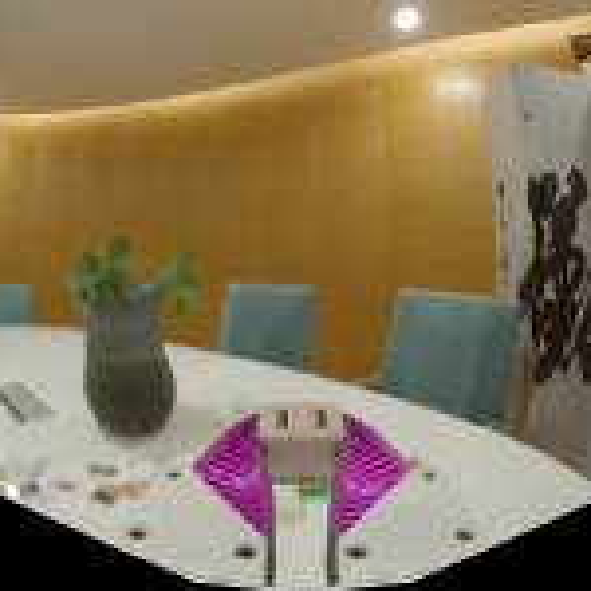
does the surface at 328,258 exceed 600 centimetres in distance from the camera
No
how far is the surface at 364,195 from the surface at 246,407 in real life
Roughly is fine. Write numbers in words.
Two hundred four centimetres
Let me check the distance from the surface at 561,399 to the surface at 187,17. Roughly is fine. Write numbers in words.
Two hundred eighty-three centimetres
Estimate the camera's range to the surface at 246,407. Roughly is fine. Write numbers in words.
Seventy-seven centimetres
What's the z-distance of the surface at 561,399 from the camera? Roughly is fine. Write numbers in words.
Ninety-six centimetres
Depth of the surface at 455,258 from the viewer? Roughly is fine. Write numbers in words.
Two hundred sixteen centimetres
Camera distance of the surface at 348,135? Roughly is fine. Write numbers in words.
Two hundred forty-two centimetres
